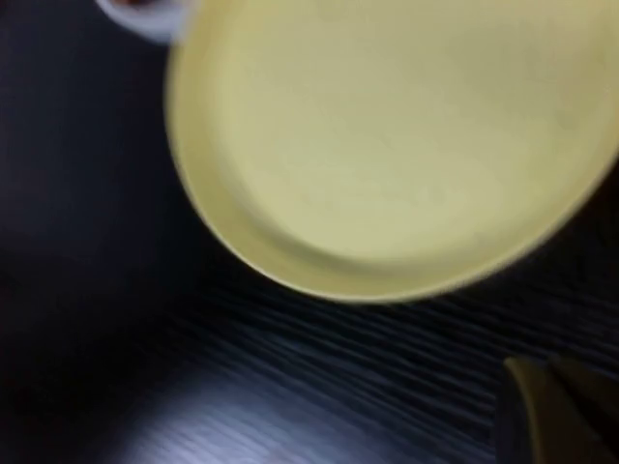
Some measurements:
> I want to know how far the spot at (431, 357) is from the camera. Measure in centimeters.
22.1cm
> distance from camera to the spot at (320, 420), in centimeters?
23.9cm
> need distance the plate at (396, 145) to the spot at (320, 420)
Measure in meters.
0.115m
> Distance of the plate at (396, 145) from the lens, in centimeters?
23.4cm
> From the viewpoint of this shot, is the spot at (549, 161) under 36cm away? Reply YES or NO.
YES
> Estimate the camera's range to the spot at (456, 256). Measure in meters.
0.216m
